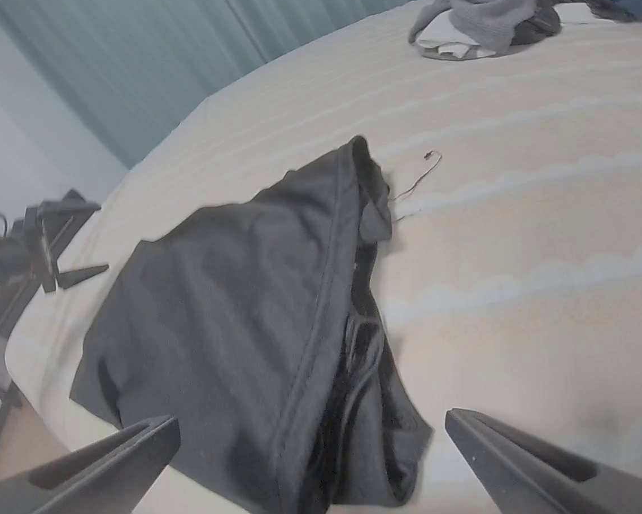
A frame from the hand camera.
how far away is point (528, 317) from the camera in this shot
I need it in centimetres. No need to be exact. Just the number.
11
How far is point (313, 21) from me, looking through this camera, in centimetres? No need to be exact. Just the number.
122
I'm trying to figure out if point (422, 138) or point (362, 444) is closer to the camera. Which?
point (362, 444)
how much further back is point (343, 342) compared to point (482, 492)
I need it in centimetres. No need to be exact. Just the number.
4
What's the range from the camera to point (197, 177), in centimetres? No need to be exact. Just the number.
45
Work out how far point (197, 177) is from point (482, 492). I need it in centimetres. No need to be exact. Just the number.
50
